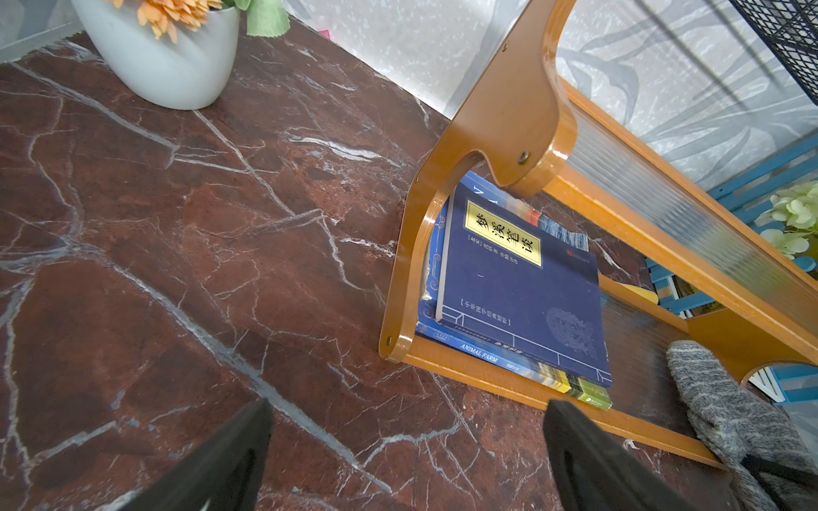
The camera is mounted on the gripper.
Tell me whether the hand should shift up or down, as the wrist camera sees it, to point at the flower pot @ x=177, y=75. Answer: up
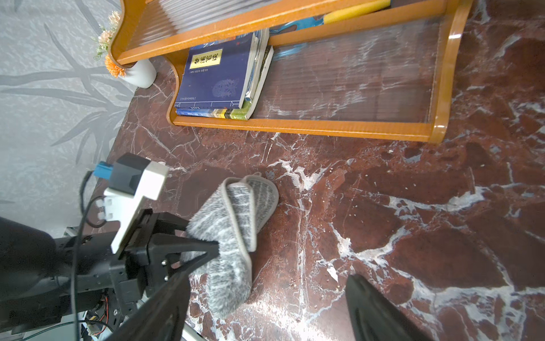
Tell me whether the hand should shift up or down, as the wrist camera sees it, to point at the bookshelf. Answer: up
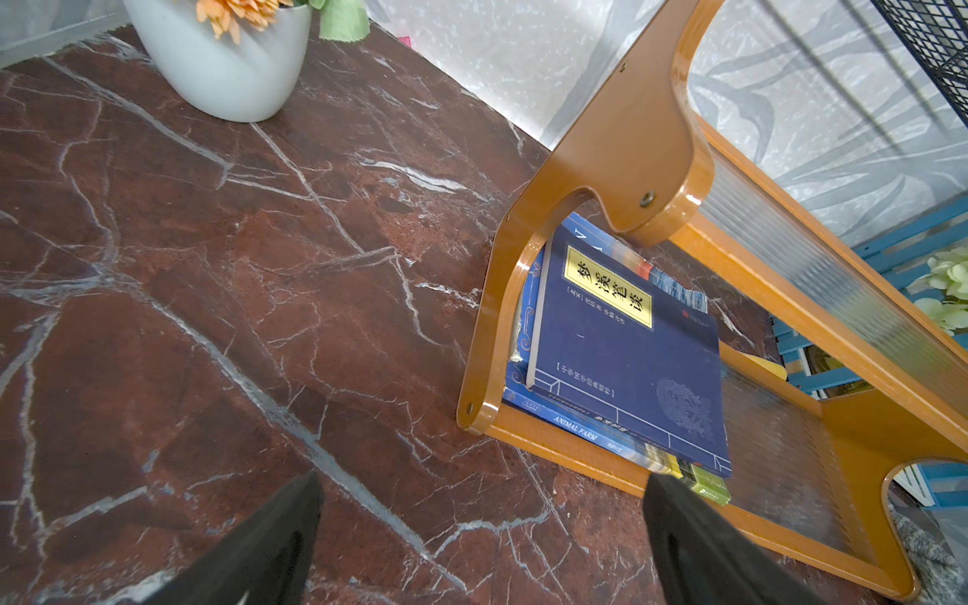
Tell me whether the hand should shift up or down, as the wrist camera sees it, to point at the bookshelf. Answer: up
